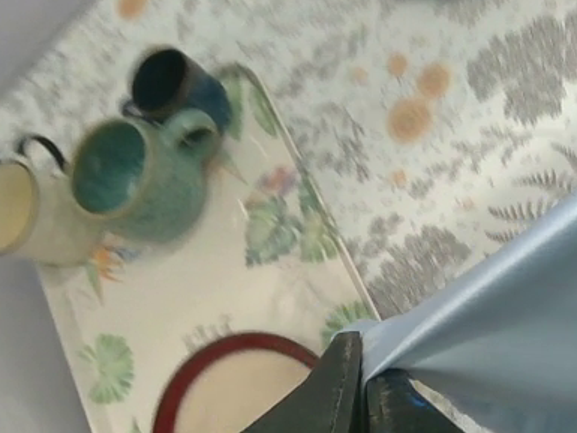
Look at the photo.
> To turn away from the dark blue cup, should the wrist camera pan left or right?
Right
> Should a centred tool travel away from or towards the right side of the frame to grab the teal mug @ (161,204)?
Away from
